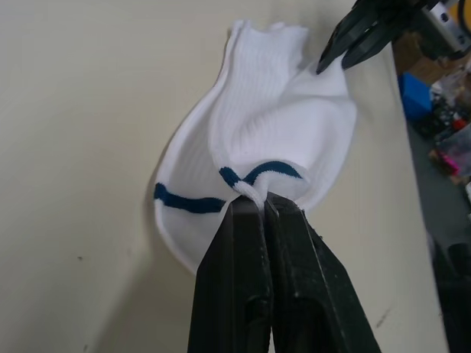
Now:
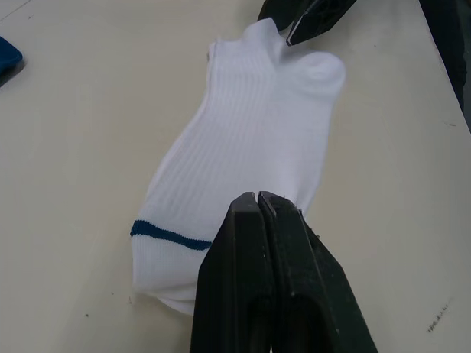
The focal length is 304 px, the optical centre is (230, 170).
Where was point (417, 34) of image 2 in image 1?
[390, 79]
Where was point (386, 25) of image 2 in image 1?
[369, 61]
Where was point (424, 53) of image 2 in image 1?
[393, 96]
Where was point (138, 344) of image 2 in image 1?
[123, 297]
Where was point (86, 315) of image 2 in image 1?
[63, 256]
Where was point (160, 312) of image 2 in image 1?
[151, 269]
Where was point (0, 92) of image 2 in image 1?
out of view
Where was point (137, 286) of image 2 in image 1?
[130, 237]
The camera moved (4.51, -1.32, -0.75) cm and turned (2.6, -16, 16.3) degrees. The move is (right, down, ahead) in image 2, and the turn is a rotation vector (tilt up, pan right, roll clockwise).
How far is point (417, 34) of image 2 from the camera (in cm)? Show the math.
Same point in image 1: (390, 79)
Lens distortion: small
Corrected for the turn = (390, 79) rotated by (-2.6, 16, -16.3) degrees = (475, 15)
Shift in x = 475 - 417 = 58 px
Pixels from centre = 475 - 230 = 245 px
Depth = (focal length × move right - pixels from centre × move ahead) / shift = (304 × 4.51 - 245 × (-0.75)) / 58 = (1371.04 - (-183.75)) / 58 = 1554.79 / 58 = 26.8 cm
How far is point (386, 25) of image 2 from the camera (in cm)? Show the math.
Same point in image 1: (369, 61)
Lens distortion: small
Corrected for the turn = (369, 61) rotated by (-2.6, 16, -16.3) degrees = (441, 6)
Shift in x = 441 - 386 = 55 px
Pixels from centre = 441 - 230 = 211 px
Depth = (focal length × move right - pixels from centre × move ahead) / shift = (304 × 4.51 - 211 × (-0.75)) / 55 = (1371.04 - (-158.25)) / 55 = 1529.29 / 55 = 27.8 cm
